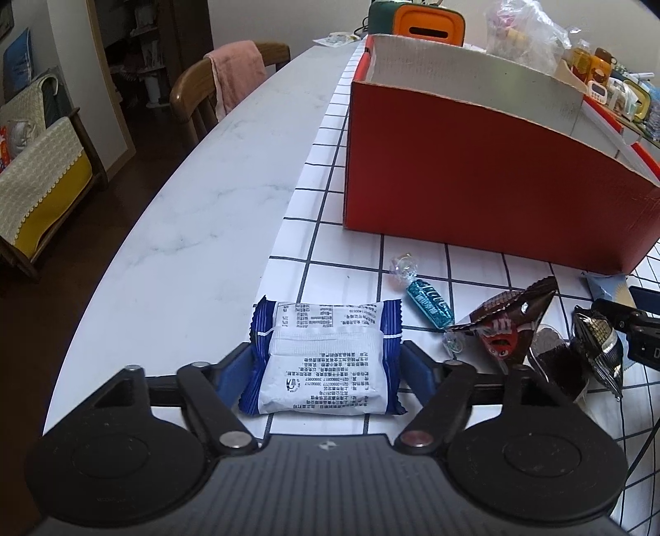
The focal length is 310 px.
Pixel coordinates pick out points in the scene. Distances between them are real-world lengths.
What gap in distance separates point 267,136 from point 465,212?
227mm

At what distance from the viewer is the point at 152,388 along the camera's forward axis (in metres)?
0.082

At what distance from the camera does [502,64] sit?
0.793 ft

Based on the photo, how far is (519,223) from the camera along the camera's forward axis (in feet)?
0.577

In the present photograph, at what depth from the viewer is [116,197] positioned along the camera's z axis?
144.5 centimetres

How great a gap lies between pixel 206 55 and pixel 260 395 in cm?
67.5

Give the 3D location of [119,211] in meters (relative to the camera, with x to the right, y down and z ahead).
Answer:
(-1.113, -0.344, 1.366)

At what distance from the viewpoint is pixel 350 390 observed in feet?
0.447

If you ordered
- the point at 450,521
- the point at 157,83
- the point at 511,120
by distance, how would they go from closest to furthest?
1. the point at 450,521
2. the point at 511,120
3. the point at 157,83

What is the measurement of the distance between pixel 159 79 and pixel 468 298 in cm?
316.9

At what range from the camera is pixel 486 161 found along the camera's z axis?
0.480 feet

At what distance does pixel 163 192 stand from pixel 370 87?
0.703 feet

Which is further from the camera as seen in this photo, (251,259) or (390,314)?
(251,259)

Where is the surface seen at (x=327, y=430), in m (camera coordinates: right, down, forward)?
(0.001, 0.075, 0.136)

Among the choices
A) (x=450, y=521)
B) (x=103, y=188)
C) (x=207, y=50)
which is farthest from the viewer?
(x=207, y=50)

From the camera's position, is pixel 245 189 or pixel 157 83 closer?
pixel 245 189

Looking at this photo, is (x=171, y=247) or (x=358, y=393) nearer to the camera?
(x=358, y=393)

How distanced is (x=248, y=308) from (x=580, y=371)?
0.685 feet

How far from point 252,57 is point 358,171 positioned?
2.076 feet

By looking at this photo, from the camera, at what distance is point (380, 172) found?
0.171 metres

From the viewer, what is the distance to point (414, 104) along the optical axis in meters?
0.131

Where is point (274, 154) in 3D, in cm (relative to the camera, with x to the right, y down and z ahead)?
(-5.1, -11.7, 28.2)

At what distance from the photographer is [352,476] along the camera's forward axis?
0.163 ft
